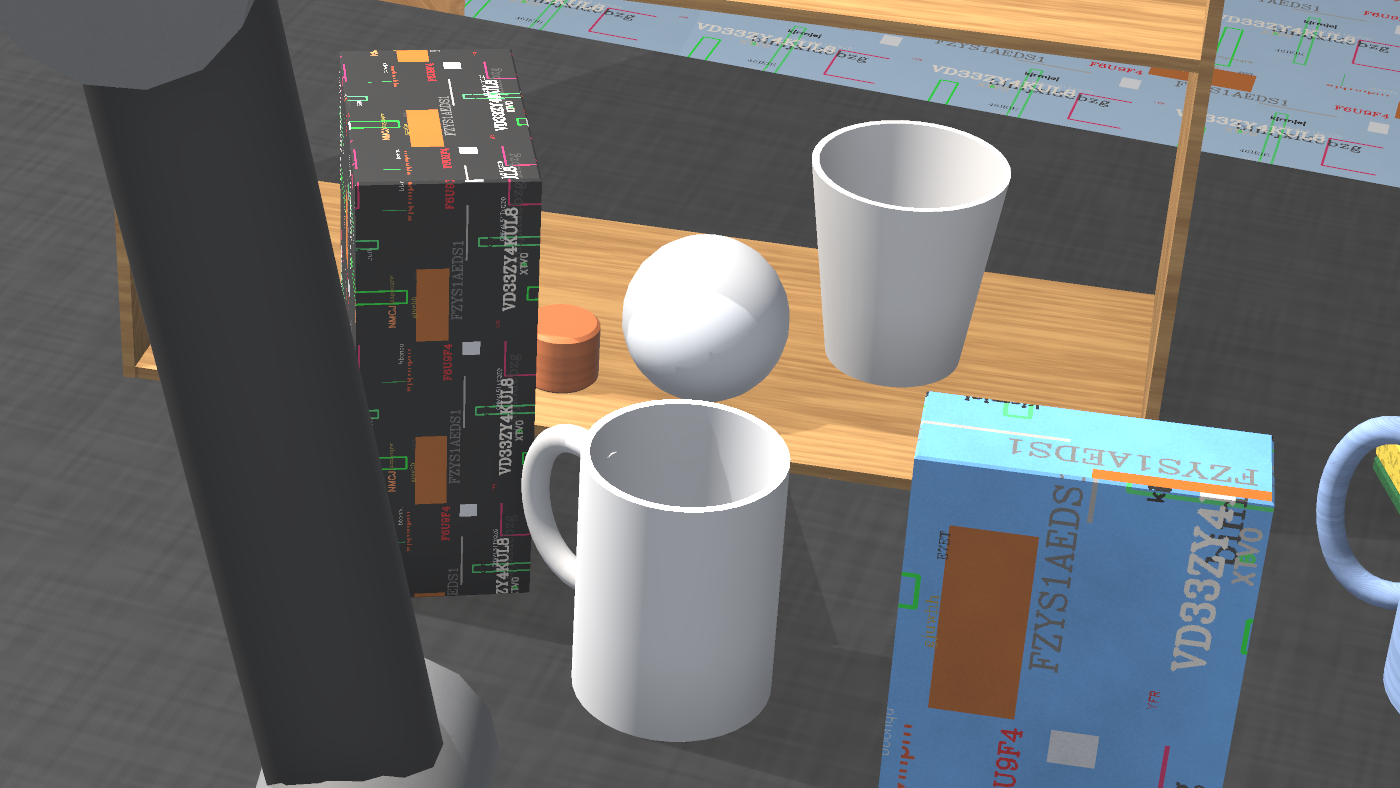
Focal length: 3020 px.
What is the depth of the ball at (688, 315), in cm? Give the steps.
Physical span ≈ 6.5 cm
Endpoints: (623, 310), (788, 324)
Span in pixels = sqrt((788 - 623)^2 + (324 - 310)^2) = 166 px
Distance from the camera = focal length * physical span / span in pixels = 3020 * 6.5 / 166 = 118.3 cm
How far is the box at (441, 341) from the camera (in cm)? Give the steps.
Physical span ≈ 19.6 cm
Endpoints: (439, 50), (444, 595)
Span in pixels = sqrt((444 - 439)^2 + (595 - 50)^2) = 545 px
Distance from the camera = focal length * physical span / span in pixels = 3020 * 19.6 / 545 = 108.6 cm
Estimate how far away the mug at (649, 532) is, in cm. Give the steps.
Physical span ≈ 11.5 cm
Endpoints: (633, 735), (661, 400)
Span in pixels = sqrt((661 - 633)^2 + (735 - 400)^2) = 336 px
Distance from the camera = focal length * physical span / span in pixels = 3020 * 11.5 / 336 = 103.4 cm
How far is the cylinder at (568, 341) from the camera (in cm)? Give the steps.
Physical span ≈ 3.6 cm
Endpoints: (566, 392), (570, 305)
Span in pixels = sqrt((570 - 566)^2 + (392 - 305)^2) = 87 px
Distance from the camera = focal length * physical span / span in pixels = 3020 * 3.6 / 87 = 125.0 cm
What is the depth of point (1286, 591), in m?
1.126
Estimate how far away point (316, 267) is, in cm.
72.9
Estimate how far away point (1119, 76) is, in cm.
358.7
